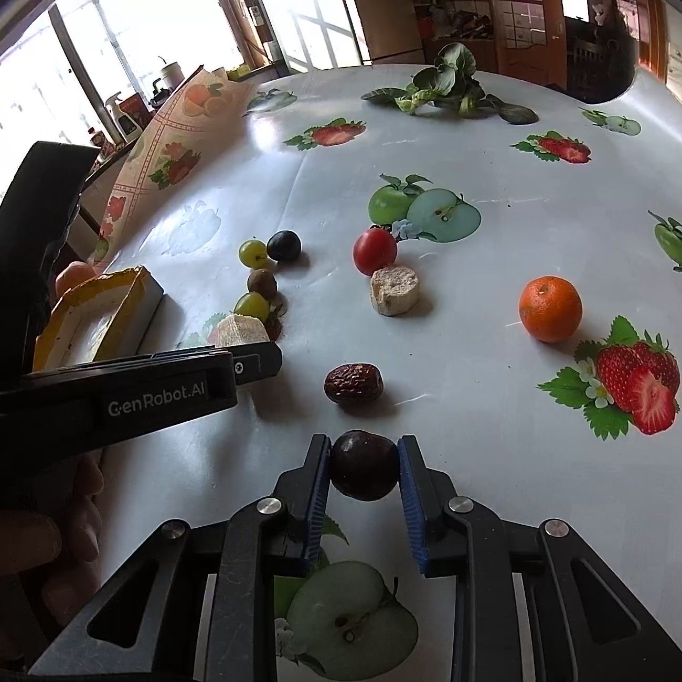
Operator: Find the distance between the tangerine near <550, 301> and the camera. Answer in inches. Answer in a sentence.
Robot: The distance between the lens and the tangerine near <550, 301> is 5.5 inches.
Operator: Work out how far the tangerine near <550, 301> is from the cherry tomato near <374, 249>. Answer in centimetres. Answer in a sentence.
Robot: The distance separating the tangerine near <550, 301> and the cherry tomato near <374, 249> is roughly 11.3 centimetres.
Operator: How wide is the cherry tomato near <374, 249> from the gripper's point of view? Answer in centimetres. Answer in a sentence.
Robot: The cherry tomato near <374, 249> measures 3.1 centimetres across.
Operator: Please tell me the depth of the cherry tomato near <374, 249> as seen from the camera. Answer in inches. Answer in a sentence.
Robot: The camera is separated from the cherry tomato near <374, 249> by 7.9 inches.
